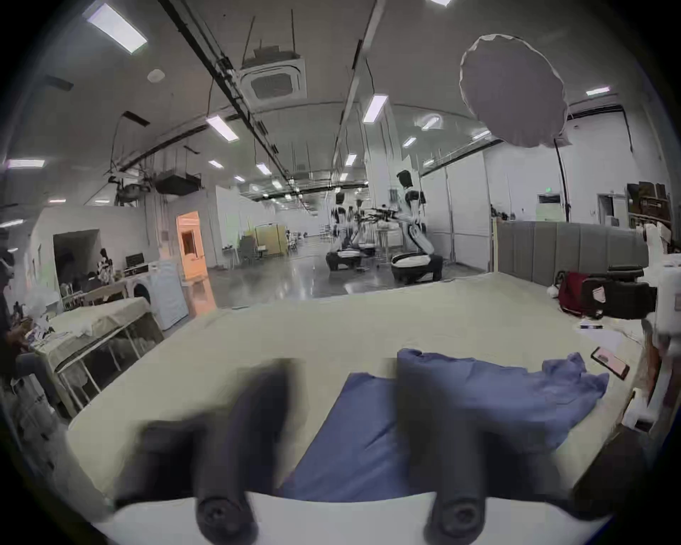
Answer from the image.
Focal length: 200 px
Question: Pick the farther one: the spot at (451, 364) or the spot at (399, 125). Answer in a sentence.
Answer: Between the spot at (451, 364) and the spot at (399, 125), the greater distance from the camera belongs to the spot at (399, 125).

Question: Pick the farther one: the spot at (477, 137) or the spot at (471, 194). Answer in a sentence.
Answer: Between the spot at (477, 137) and the spot at (471, 194), the greater distance from the camera belongs to the spot at (477, 137).

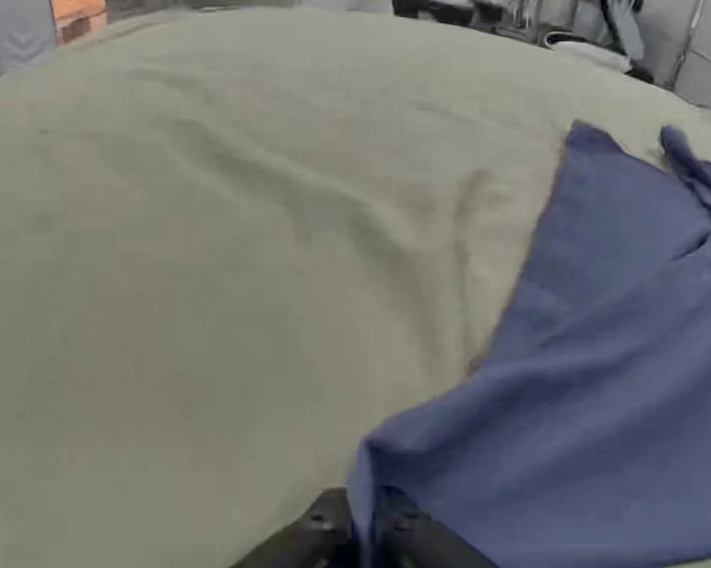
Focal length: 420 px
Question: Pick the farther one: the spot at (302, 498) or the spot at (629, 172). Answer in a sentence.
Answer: Between the spot at (302, 498) and the spot at (629, 172), the greater distance from the camera belongs to the spot at (629, 172).

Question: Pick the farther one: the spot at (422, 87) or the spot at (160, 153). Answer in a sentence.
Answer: Between the spot at (422, 87) and the spot at (160, 153), the greater distance from the camera belongs to the spot at (422, 87).

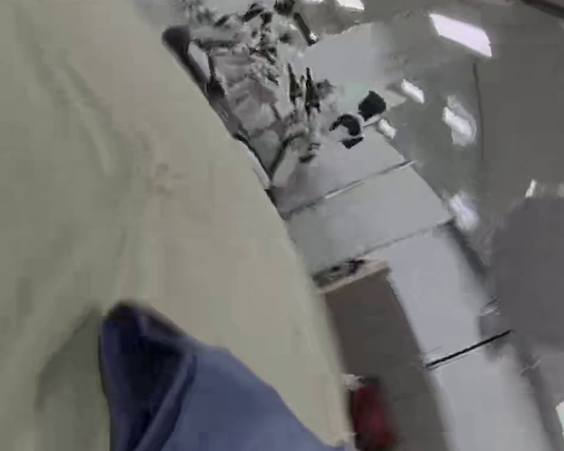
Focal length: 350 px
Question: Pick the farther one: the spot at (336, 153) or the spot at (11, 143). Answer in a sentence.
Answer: Between the spot at (336, 153) and the spot at (11, 143), the greater distance from the camera belongs to the spot at (336, 153).

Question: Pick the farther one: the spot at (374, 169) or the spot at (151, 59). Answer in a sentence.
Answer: Between the spot at (374, 169) and the spot at (151, 59), the greater distance from the camera belongs to the spot at (374, 169).

